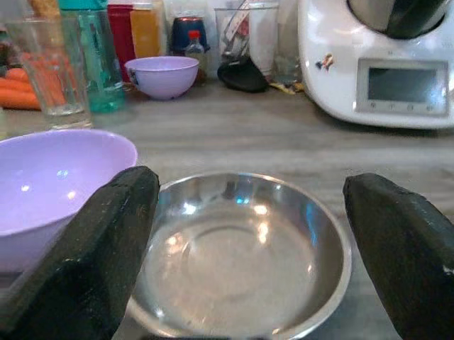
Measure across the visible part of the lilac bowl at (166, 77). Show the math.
Actual size ≈ 12.1 cm
Edge pixels: (131, 80), (196, 76)
Apparent size = √((196 − 131)² + (80 − 76)²) = 65 px
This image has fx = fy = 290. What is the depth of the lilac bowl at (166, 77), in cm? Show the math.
Distance = focal length × actual size / apparent size = 290 × 12.1 / 65 = 54.0 cm
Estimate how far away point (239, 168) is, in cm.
33.0
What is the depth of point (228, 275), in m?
0.199
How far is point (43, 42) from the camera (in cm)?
35.2
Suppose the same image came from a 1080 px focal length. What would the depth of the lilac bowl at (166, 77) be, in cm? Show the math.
Distance = focal length × actual size / apparent size = 1080 × 12.1 / 65 = 201.0 cm
